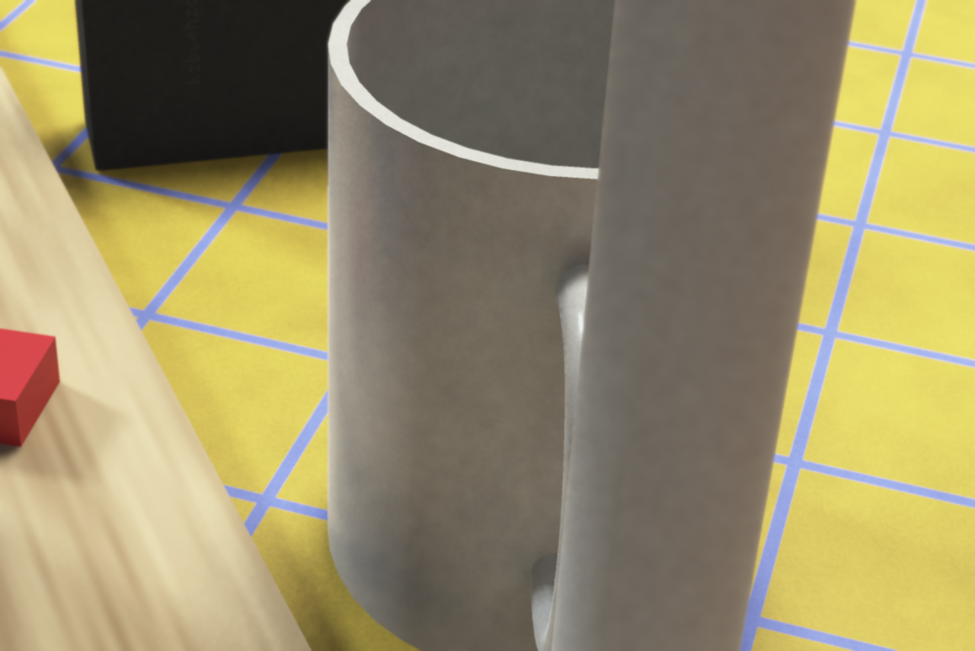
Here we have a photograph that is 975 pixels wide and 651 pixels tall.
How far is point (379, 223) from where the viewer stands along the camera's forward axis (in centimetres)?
30.3

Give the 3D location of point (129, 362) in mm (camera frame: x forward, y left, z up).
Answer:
(391, 74, -8)

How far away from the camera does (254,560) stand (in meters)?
0.345

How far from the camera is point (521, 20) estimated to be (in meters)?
0.353

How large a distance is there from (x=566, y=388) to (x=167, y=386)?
0.133 metres

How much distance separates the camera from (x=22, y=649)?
32.4cm

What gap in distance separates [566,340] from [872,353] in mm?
170

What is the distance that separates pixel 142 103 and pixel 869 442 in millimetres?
196

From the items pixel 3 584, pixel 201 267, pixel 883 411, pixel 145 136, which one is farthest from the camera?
pixel 145 136

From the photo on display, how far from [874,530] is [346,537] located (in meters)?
0.108

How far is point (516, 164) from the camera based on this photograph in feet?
0.932

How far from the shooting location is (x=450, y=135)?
362 millimetres

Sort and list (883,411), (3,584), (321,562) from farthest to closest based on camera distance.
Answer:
1. (883,411)
2. (321,562)
3. (3,584)

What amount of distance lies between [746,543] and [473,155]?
0.381 ft

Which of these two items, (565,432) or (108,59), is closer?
(565,432)

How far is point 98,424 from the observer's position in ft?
1.226

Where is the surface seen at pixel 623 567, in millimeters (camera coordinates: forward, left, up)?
(182, -13, -23)

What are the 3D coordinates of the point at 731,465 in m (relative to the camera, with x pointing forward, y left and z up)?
(0.174, -0.022, -0.013)

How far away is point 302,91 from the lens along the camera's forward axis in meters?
0.479

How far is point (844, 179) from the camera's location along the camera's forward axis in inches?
19.40

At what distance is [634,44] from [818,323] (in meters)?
0.294

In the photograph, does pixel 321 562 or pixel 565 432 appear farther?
pixel 321 562
